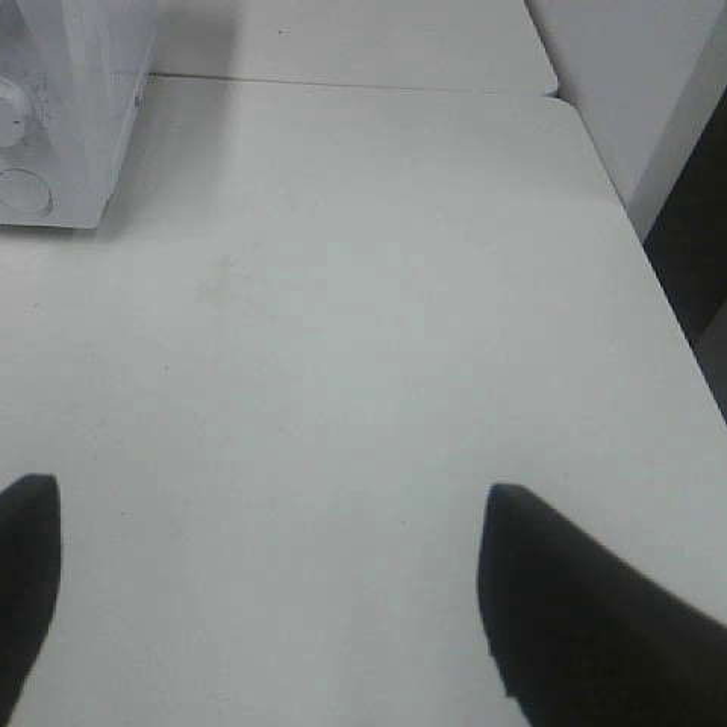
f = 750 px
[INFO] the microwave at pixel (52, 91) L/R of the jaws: Left
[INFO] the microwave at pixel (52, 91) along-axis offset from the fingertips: 0.373 m
